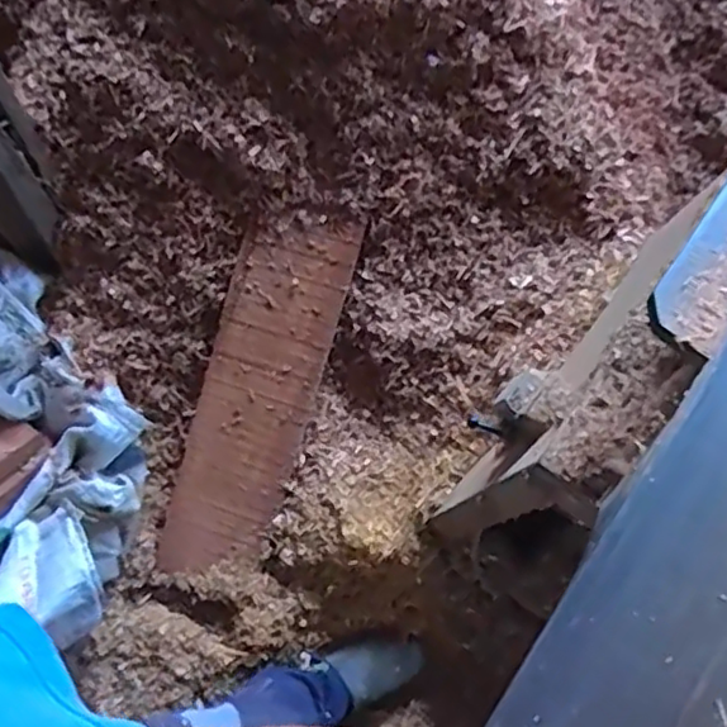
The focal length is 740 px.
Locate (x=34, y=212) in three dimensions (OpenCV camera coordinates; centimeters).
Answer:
(-56.2, -25.9, 125.8)

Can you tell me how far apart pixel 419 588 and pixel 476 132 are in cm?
73.9

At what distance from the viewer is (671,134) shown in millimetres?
1277

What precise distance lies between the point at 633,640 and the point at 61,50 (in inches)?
44.60

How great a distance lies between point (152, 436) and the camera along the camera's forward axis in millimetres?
1278

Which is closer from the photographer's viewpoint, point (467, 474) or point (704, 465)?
point (704, 465)

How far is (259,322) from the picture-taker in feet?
3.92

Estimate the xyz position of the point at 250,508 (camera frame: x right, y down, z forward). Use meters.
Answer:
(-0.191, 0.244, 1.237)

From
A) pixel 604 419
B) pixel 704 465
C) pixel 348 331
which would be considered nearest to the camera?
pixel 704 465

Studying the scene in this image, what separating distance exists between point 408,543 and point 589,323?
445 mm

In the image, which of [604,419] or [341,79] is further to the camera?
[341,79]

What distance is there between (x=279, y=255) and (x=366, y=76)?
0.30m

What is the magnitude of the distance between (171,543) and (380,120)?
2.566ft

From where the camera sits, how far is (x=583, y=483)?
75.2cm

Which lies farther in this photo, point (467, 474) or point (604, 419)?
point (467, 474)

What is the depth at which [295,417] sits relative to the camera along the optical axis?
47.43 inches

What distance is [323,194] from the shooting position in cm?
113.7

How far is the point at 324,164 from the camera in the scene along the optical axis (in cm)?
112.7

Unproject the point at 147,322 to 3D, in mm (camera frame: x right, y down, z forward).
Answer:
(-367, -70, 1250)

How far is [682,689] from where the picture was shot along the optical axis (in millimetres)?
545

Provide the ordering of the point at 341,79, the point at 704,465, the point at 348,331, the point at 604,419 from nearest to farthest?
the point at 704,465, the point at 604,419, the point at 341,79, the point at 348,331

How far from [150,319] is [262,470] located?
32.0 centimetres

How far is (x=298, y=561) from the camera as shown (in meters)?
1.22
